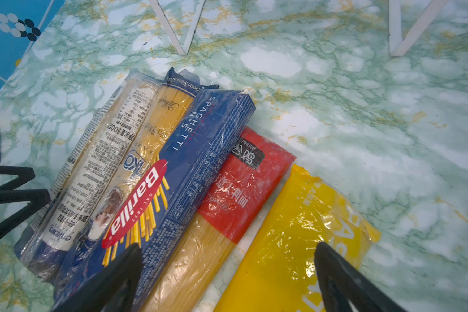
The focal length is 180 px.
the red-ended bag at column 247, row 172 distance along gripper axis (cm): 8.8
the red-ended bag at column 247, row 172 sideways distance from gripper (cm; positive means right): 2.2
